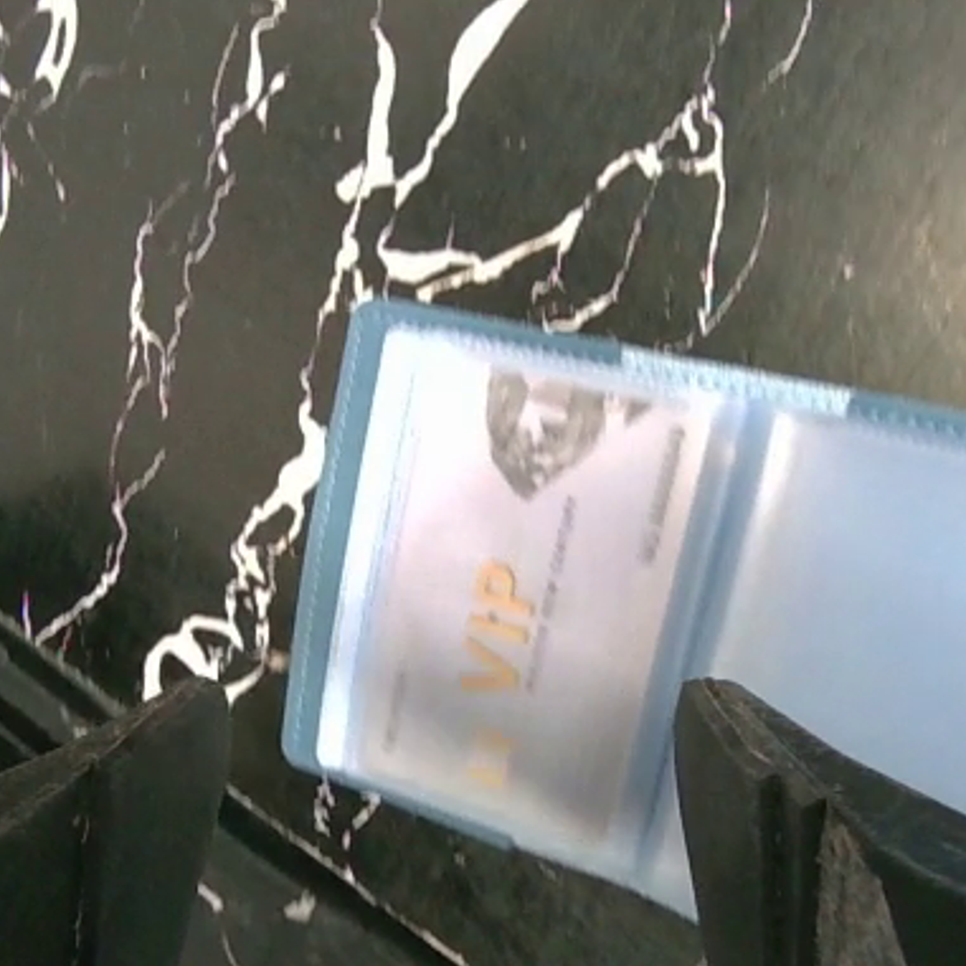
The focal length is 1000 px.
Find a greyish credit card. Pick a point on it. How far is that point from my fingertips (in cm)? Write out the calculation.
Where the fingertips would meet: at (449, 697), depth ~ 14.9 cm
Greyish credit card: at (543, 488), depth ~ 19.0 cm
Forward = object depth - fingertip depth = 19.0 - 14.9 = 4.1 cm
Right of the fingertips ~ 1.6 cm
Down from the fingertips ~ -3.5 cm
Straight-line distance = sqrt(forward**2 + right**2 + down**2) = sqrt(4.1**2 + 1.6**2 + (-3.5)**2) = 5.6 cm
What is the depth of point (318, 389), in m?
0.213
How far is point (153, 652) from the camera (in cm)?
23.9
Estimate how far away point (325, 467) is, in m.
0.209
